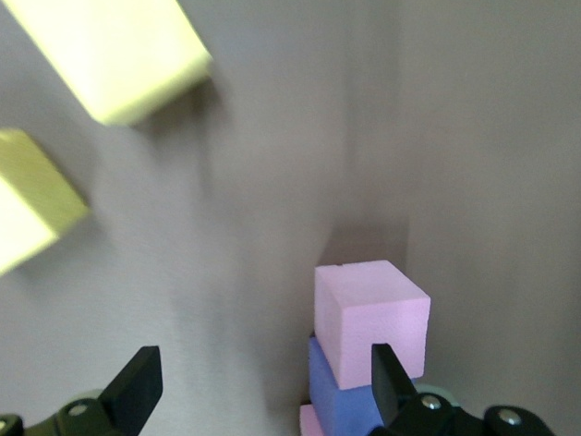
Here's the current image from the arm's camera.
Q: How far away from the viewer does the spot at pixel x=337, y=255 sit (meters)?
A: roughly 0.269m
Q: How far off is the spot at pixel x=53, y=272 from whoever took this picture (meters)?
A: roughly 0.230m
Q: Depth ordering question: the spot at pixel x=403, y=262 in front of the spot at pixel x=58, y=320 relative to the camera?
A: no
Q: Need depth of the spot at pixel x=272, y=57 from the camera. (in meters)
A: roughly 0.224m
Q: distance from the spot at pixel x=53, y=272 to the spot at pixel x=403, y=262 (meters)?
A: roughly 0.249m
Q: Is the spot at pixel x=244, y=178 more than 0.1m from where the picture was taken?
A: yes
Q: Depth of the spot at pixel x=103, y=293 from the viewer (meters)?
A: roughly 0.240m
